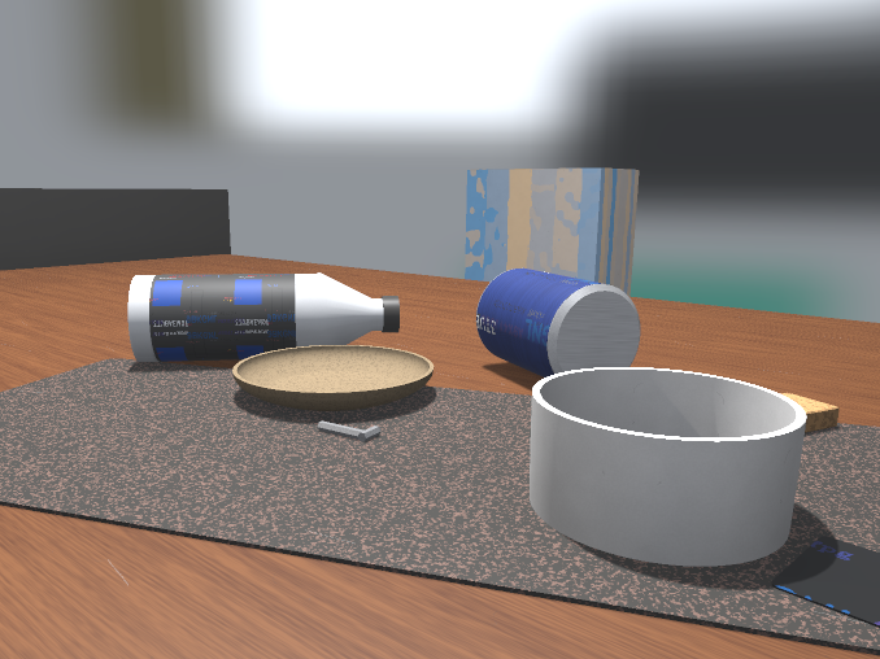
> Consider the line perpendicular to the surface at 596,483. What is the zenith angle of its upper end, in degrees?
89
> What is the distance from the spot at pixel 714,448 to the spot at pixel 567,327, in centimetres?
22
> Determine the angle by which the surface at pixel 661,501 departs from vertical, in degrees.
1
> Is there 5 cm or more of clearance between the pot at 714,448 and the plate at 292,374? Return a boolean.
True
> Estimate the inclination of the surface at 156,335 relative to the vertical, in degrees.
12
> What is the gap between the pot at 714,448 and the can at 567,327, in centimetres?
11
